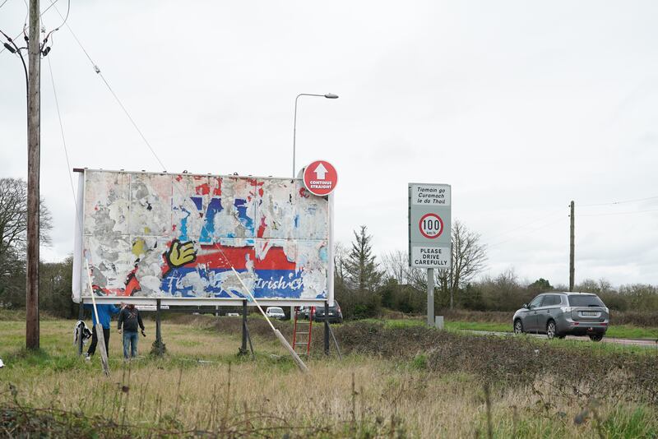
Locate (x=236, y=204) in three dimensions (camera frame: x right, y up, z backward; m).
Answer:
(-2.35, 0.39, -17.94)

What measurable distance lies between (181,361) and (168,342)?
12.5 meters

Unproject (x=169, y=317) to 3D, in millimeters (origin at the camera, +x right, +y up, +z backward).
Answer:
(-14963, -9241, -66375)

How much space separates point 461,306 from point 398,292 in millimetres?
5727

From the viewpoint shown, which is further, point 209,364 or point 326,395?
point 209,364

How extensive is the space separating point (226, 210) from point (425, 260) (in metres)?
6.31

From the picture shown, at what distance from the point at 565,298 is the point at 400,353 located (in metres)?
8.15

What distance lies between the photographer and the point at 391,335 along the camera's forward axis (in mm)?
19703

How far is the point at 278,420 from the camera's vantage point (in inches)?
282

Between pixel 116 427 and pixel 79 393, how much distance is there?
3500mm

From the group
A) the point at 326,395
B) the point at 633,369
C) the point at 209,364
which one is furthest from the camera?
the point at 209,364

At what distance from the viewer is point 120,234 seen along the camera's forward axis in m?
17.3

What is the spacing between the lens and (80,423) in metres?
6.32

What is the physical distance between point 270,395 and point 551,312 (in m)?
15.2

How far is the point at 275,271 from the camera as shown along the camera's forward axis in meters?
18.0

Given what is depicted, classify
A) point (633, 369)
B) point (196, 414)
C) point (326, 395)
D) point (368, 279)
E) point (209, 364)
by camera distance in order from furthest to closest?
point (368, 279) → point (209, 364) → point (633, 369) → point (326, 395) → point (196, 414)

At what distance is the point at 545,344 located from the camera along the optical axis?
15.5 m

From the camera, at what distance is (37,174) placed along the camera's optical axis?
17.6 meters

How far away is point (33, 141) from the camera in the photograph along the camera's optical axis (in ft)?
57.9

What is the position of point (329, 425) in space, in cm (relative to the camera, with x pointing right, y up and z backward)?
(0, -192, -658)

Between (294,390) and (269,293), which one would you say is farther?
(269,293)

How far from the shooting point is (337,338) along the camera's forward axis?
2253 cm

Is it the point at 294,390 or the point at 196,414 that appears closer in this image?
the point at 196,414
